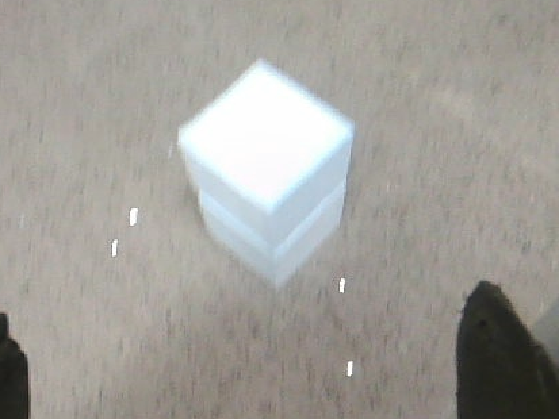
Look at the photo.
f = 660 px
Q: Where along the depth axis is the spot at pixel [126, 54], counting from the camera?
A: It's roughly 480 millimeters from the lens.
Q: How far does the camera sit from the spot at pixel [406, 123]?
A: Roughly 450 millimeters.
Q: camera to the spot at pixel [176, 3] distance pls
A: That's 499 millimeters.
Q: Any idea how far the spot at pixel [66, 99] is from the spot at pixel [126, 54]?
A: approx 54 millimeters
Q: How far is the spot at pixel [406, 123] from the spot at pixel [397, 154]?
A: They're about 25 millimeters apart.
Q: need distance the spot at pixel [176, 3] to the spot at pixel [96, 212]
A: Approximately 178 millimeters.
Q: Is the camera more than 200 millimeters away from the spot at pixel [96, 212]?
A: yes
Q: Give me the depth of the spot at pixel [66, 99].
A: 465 millimeters or so.
